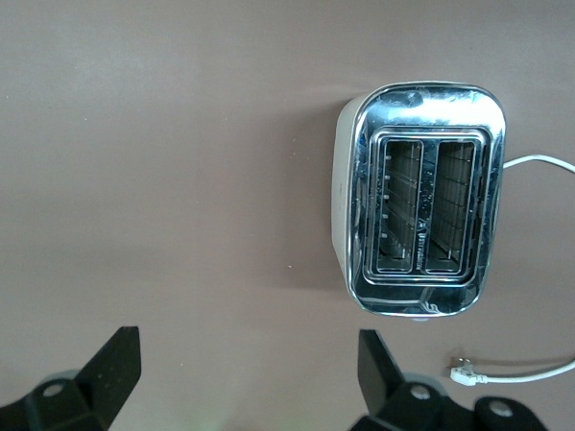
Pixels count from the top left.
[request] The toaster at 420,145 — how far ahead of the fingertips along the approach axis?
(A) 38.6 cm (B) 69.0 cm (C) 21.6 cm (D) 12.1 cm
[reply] (C)
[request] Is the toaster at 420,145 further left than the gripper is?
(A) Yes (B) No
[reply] (B)
